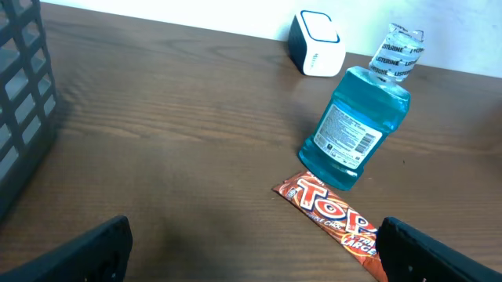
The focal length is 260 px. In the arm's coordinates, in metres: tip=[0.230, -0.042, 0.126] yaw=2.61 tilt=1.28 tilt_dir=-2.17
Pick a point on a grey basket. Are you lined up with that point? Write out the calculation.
Grey basket: at (28, 100)
Spot straight below the gripper: below the image
Gap right in the image ≈ -0.168 m
Gap up in the image ≈ 0.122 m
Image right, in the arm's axes = (cos(yaw), sin(yaw)) = (cos(2.61), sin(2.61)) = (-0.862, 0.507)
Image up, in the arm's axes = (-sin(yaw), cos(yaw)) = (-0.507, -0.862)
Move = gap right × image right + gap up × image up = -0.168 × (-0.862, 0.507) + 0.122 × (-0.507, -0.862) = (0.083, -0.190) m
New position = tip + move = (0.230, -0.042) + (0.083, -0.190) = (0.313, -0.232) m
Distance to move = √(0.083² + (-0.190)²) = 0.207 m
Lined up (within 0.02 m)? 0.207 ≥ 0.02, so no
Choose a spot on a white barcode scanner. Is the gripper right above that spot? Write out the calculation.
White barcode scanner: at (316, 45)
Spot straight below the gripper: below the image
Gap right in the image ≈ 0.137 m
Gap up in the image ≈ 0.415 m
Image right, in the arm's axes = (cos(yaw), sin(yaw)) = (cos(2.61), sin(2.61)) = (-0.862, 0.507)
Image up, in the arm's axes = (-sin(yaw), cos(yaw)) = (-0.507, -0.862)
Move = gap right × image right + gap up × image up = 0.137 × (-0.862, 0.507) + 0.415 × (-0.507, -0.862) = (-0.328, -0.288) m
New position = tip + move = (0.230, -0.042) + (-0.328, -0.288) = (-0.098, -0.330) m
Distance to move = √((-0.328)² + (-0.288)²) = 0.436 m
Lined up (within 0.02 m)? 0.436 ≥ 0.02, so no
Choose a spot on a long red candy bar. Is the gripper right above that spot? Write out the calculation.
Long red candy bar: at (303, 190)
Spot straight below the gripper: below the image
Gap right in the image ≈ 0.089 m
Gap up in the image ≈ 0.123 m
Image right, in the arm's axes = (cos(yaw), sin(yaw)) = (cos(2.61), sin(2.61)) = (-0.862, 0.507)
Image up, in the arm's axes = (-sin(yaw), cos(yaw)) = (-0.507, -0.862)
Move = gap right × image right + gap up × image up = 0.089 × (-0.862, 0.507) + 0.123 × (-0.507, -0.862) = (-0.139, -0.061) m
New position = tip + move = (0.230, -0.042) + (-0.139, -0.061) = (0.091, -0.103) m
Distance to move = √((-0.139)² + (-0.061)²) = 0.152 m
Lined up (within 0.02 m)? 0.152 ≥ 0.02, so no
